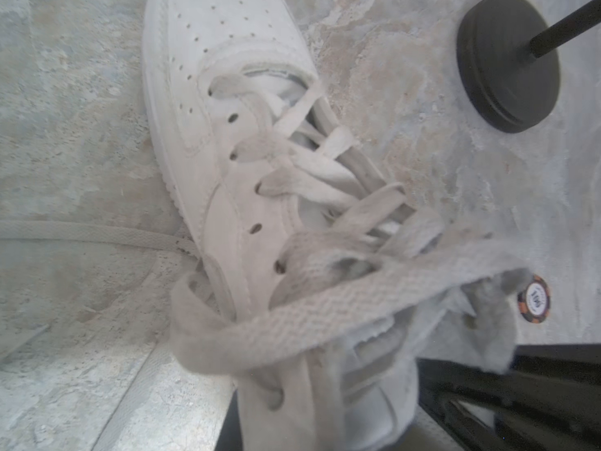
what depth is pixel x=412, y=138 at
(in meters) 0.23 meters.
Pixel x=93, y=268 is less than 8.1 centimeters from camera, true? No.
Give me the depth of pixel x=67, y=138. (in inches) It's 5 inches away.
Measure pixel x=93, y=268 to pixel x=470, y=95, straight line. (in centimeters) Close to 30 centimeters.
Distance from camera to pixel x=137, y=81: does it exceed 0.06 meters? Yes.
